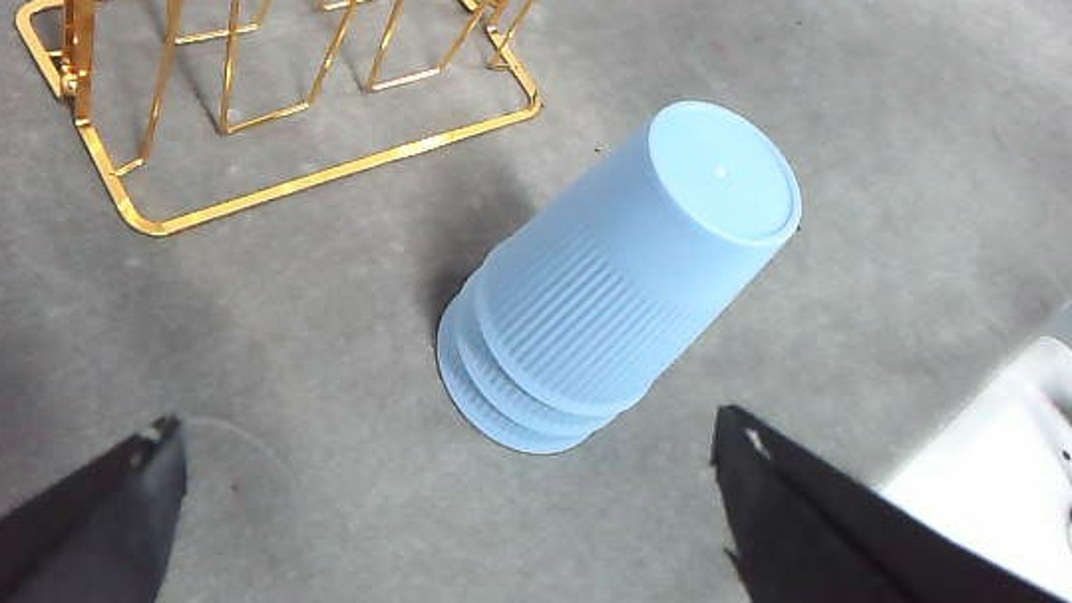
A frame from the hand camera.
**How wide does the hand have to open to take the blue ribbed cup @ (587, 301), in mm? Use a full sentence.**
The width of the blue ribbed cup @ (587, 301) is 67 millimetres.

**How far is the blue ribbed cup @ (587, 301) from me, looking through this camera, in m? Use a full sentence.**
Relative to the camera, the blue ribbed cup @ (587, 301) sits at a depth of 0.302 metres.

